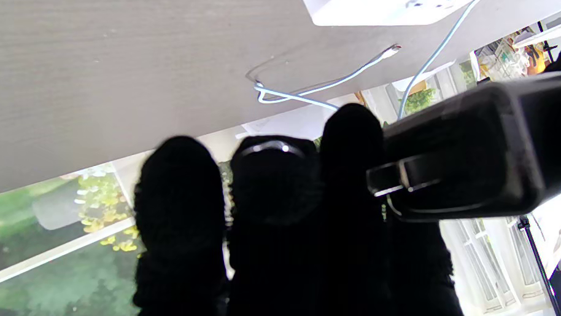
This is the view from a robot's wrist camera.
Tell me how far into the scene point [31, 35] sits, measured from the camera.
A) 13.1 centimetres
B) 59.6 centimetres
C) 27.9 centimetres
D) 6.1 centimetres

A)

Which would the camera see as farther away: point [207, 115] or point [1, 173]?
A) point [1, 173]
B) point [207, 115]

B)

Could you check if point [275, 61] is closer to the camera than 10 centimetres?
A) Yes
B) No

B)

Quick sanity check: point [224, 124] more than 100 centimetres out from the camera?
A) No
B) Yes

A)

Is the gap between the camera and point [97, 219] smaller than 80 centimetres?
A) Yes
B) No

A)

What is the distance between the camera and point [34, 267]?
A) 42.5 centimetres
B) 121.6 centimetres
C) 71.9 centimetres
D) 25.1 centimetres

A)

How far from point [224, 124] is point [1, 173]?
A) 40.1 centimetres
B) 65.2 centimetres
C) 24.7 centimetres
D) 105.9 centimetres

C)

